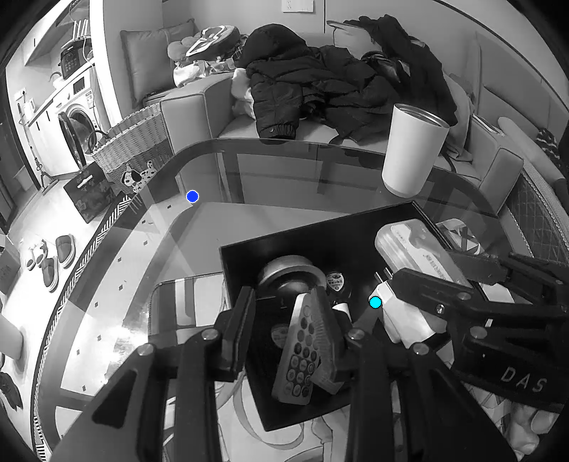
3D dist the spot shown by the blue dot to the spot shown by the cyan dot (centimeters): 29
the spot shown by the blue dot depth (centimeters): 32
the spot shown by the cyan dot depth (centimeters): 16
